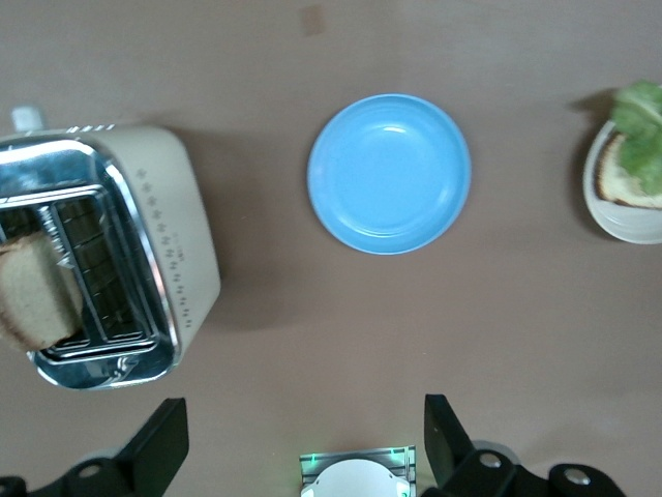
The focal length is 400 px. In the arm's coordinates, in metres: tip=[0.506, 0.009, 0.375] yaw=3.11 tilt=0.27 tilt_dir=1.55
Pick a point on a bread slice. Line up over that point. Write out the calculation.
Bread slice: pixel (39, 294)
Where the gripper would land: (324, 200)
Error right in the image: about -0.251 m
Error up in the image: about -0.039 m
Image right, in the arm's axes = (cos(yaw), sin(yaw)) = (cos(3.11), sin(3.11)) = (-1.000, 0.032)
Image up, in the arm's axes = (-sin(yaw), cos(yaw)) = (-0.032, -1.000)
Move = error right * image right + error up * image up = -0.251 * (-1.000, 0.032) + (-0.039) * (-0.032, -1.000) = (0.252, 0.031) m
New position = tip + move = (0.506, 0.009) + (0.252, 0.031) = (0.758, 0.040) m
Distance to move = sqrt(0.252^2 + 0.031^2) = 0.254 m
Lined up already (within 0.02 m)? 0.254 >= 0.02, so no
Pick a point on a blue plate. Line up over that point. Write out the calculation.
Blue plate: pixel (389, 166)
Where the gripper would land: (324, 200)
Error right in the image: about 0.083 m
Error up in the image: about 0.040 m
Image right, in the arm's axes = (cos(yaw), sin(yaw)) = (cos(3.11), sin(3.11)) = (-1.000, 0.032)
Image up, in the arm's axes = (-sin(yaw), cos(yaw)) = (-0.032, -1.000)
Move = error right * image right + error up * image up = 0.083 * (-1.000, 0.032) + 0.040 * (-0.032, -1.000) = (-0.084, -0.037) m
New position = tip + move = (0.506, 0.009) + (-0.084, -0.037) = (0.422, -0.028) m
Distance to move = sqrt((-0.084)^2 + (-0.037)^2) = 0.092 m
Lined up already (within 0.02 m)? 0.092 >= 0.02, so no
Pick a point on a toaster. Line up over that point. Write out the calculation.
Toaster: pixel (111, 192)
Where the gripper would land: (324, 200)
Error right in the image: about -0.176 m
Error up in the image: about 0.048 m
Image right, in the arm's axes = (cos(yaw), sin(yaw)) = (cos(3.11), sin(3.11)) = (-1.000, 0.032)
Image up, in the arm's axes = (-sin(yaw), cos(yaw)) = (-0.032, -1.000)
Move = error right * image right + error up * image up = -0.176 * (-1.000, 0.032) + 0.048 * (-0.032, -1.000) = (0.174, -0.054) m
New position = tip + move = (0.506, 0.009) + (0.174, -0.054) = (0.680, -0.045) m
Distance to move = sqrt(0.174^2 + (-0.054)^2) = 0.182 m
Lined up already (within 0.02 m)? 0.182 >= 0.02, so no
